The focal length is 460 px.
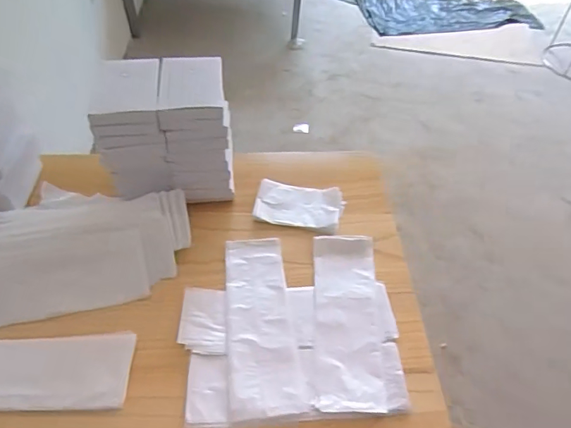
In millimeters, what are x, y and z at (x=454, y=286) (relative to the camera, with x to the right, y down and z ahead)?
(445, 189, 1188)

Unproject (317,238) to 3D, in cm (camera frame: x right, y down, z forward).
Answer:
(4.6, 3.5, 66.0)

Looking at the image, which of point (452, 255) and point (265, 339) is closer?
point (265, 339)

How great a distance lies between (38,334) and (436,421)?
473 millimetres

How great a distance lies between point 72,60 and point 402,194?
1.046 m

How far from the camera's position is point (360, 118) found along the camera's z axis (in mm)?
1538

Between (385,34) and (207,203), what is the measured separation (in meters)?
1.510

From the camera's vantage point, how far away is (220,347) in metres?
0.548

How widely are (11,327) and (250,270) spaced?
293 millimetres

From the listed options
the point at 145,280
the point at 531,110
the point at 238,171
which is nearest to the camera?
the point at 145,280

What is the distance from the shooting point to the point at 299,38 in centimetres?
181.4

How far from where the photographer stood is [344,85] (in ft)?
5.454

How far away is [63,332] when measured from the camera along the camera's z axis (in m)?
0.561

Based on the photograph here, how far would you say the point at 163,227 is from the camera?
0.617 metres

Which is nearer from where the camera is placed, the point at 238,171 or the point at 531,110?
the point at 238,171

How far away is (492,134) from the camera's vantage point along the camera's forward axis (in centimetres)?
144.3

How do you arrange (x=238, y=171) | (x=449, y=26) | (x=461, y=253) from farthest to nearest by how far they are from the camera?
(x=449, y=26), (x=461, y=253), (x=238, y=171)

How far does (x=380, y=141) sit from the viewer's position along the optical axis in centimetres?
144.9

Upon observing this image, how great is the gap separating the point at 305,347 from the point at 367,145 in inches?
39.05

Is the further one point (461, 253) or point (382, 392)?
point (461, 253)

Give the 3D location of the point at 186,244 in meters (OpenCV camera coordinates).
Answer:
(-0.136, 0.043, 0.631)

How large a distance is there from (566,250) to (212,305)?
3.662ft

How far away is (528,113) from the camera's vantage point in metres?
1.546
